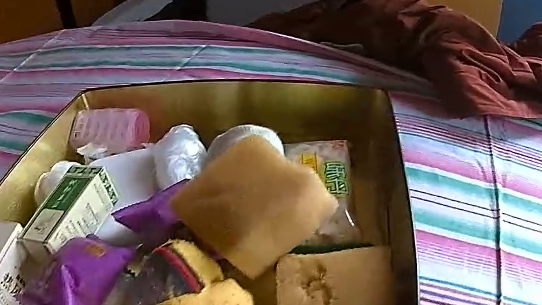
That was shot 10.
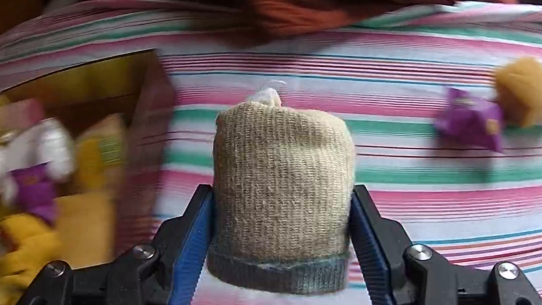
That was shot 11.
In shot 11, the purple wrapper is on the right.
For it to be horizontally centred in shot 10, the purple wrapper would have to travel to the right.
